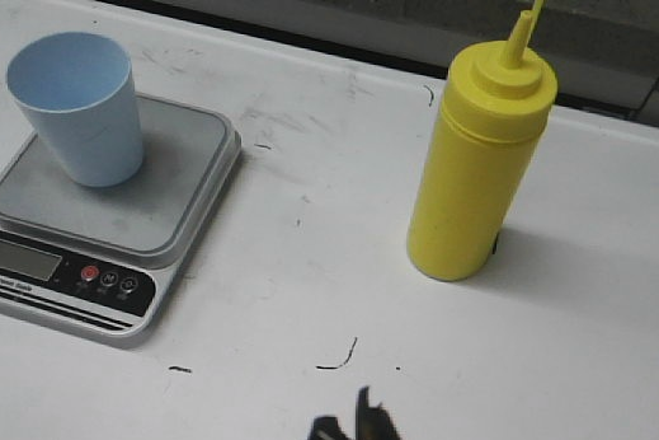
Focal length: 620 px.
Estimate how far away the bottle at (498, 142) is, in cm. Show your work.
True size ~ 5.9 cm
Edges: (435, 125), (534, 152)
Apparent size = sqrt((534 - 435)**2 + (152 - 125)**2) = 103 px
Depth = focal length * true size / apparent size = 620 * 5.9 / 103 = 35.5 cm
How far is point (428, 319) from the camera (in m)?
0.45
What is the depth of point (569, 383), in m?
0.43
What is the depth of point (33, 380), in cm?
41.0
